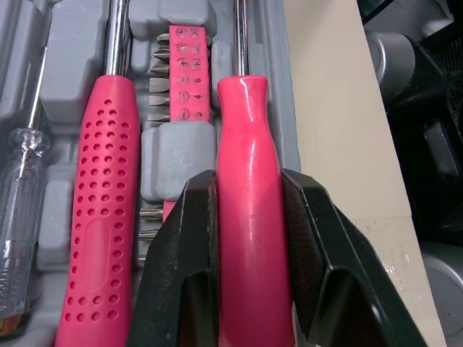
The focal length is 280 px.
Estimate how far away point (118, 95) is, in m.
0.107
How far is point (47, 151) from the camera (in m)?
0.110
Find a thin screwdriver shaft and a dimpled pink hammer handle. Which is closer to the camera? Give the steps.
Thin screwdriver shaft: pixel (241, 66), depth ≈ 12.0 cm
Dimpled pink hammer handle: pixel (95, 316), depth ≈ 8.5 cm
Comparison: 8.5 < 12.0
Answer: dimpled pink hammer handle
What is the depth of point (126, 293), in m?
0.090
